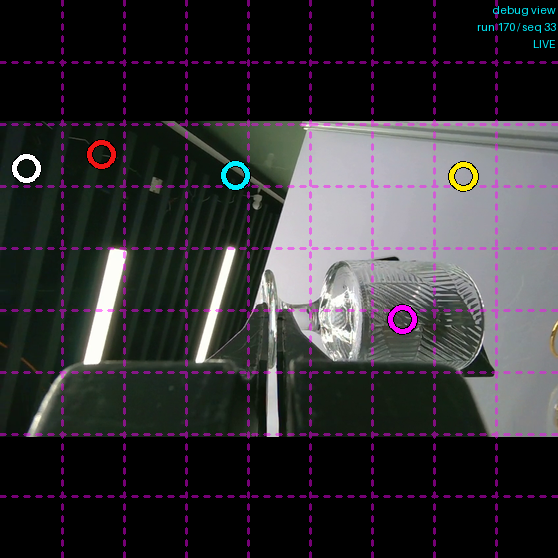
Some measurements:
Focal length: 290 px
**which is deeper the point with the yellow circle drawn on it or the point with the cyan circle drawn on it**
the point with the cyan circle drawn on it

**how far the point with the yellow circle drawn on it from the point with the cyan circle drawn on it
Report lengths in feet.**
5.5 ft

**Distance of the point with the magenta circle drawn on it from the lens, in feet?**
0.5 ft

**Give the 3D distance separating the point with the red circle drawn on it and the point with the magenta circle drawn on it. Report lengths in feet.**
5.1 ft

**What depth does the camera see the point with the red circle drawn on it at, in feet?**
4.2 ft

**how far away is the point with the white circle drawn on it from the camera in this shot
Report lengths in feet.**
3.7 ft

